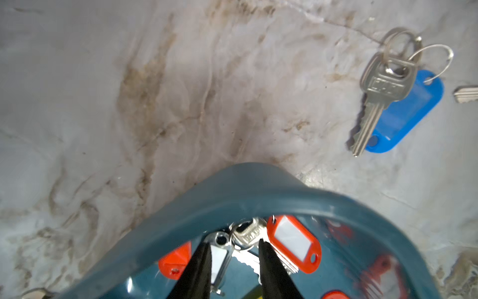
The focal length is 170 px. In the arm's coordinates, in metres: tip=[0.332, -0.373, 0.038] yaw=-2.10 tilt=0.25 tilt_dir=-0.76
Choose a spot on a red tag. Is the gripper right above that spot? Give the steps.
Red tag: pixel (293, 245)
Spot straight below the gripper: (235, 228)
Gap right in the image ≈ 0.038 m
Gap up in the image ≈ -0.007 m
Image right, in the arm's axes = (cos(yaw), sin(yaw)) = (cos(-2.10), sin(-2.10)) = (-0.505, -0.863)
Image up, in the arm's axes = (-sin(yaw), cos(yaw)) = (0.863, -0.505)
Move = gap right × image right + gap up × image up = 0.038 × (-0.505, -0.863) + (-0.007) × (0.863, -0.505) = (-0.025, -0.029) m
New position = tip + move = (0.332, -0.373) + (-0.025, -0.029) = (0.307, -0.402) m
Length of the move = √((-0.025)² + (-0.029)²) = 0.038 m
Lined up (within 0.02 m)? 0.038 ≥ 0.02, so no
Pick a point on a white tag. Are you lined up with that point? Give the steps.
White tag: pixel (218, 259)
Spot straight below the gripper: (235, 228)
Gap right in the image ≈ -0.012 m
Gap up in the image ≈ -0.017 m
Image right, in the arm's axes = (cos(yaw), sin(yaw)) = (cos(-2.10), sin(-2.10)) = (-0.505, -0.863)
Image up, in the arm's axes = (-sin(yaw), cos(yaw)) = (0.863, -0.505)
Move = gap right × image right + gap up × image up = -0.012 × (-0.505, -0.863) + (-0.017) × (0.863, -0.505) = (-0.009, 0.019) m
New position = tip + move = (0.332, -0.373) + (-0.009, 0.019) = (0.323, -0.354) m
Length of the move = √((-0.009)² + 0.019²) = 0.021 m
Lined up (within 0.02 m)? 0.021 ≥ 0.02, so no
